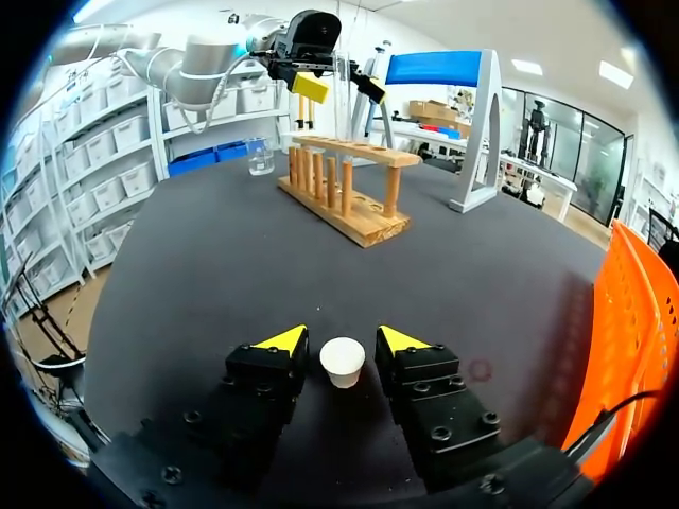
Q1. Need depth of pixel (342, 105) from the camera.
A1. Approximately 23.0 centimeters.

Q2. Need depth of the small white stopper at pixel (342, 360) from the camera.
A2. Approximately 9.4 centimeters.

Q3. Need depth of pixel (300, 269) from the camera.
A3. Approximately 19.0 centimeters.

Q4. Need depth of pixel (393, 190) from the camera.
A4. Approximately 22.2 centimeters.

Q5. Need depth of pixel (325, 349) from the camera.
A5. Approximately 10.0 centimeters.

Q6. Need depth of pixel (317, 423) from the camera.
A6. Approximately 8.8 centimeters.

